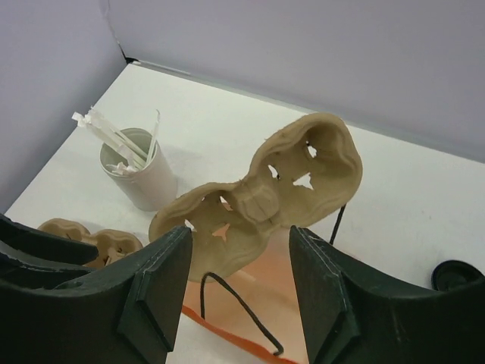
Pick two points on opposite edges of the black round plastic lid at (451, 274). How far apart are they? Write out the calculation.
True size ≈ 7.6 cm
Endpoints: (431, 282), (473, 266)
Size in pixels = √((473 − 431)² + (282 − 266)²) = 45 px
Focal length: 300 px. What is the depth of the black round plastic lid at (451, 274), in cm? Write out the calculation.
Distance from the camera = focal length × true size ÷ size in pixels = 300 × 7.6 ÷ 45 = 50.7 cm
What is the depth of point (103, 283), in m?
0.072
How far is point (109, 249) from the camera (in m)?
0.566
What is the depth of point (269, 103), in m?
0.759
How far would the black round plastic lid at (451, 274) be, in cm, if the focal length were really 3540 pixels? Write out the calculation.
Distance from the camera = focal length × true size ÷ size in pixels = 3540 × 7.6 ÷ 45 = 597.9 cm
